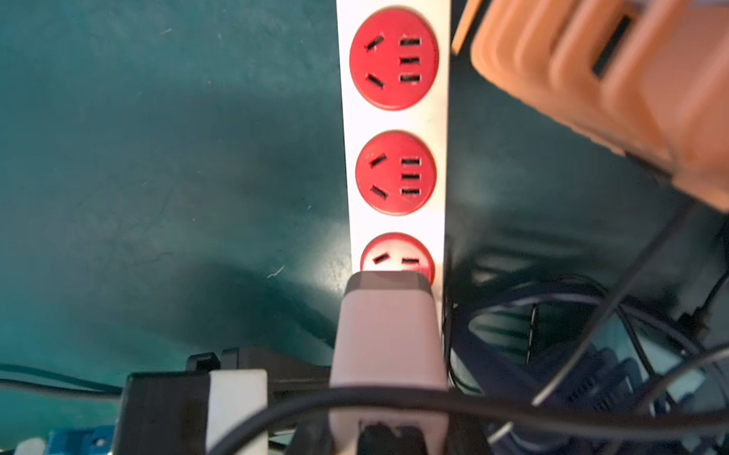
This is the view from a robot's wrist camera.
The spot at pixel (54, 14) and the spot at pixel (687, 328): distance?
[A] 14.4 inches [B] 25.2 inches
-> A
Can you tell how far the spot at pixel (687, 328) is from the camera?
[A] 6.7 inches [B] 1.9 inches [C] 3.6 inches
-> A
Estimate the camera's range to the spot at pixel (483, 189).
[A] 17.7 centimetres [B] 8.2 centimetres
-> A
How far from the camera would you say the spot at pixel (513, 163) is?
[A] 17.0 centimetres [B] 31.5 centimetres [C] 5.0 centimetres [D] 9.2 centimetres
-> A
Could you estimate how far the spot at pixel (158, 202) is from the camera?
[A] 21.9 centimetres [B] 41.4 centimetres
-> A
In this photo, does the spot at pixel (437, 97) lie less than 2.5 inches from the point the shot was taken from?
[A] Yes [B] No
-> B
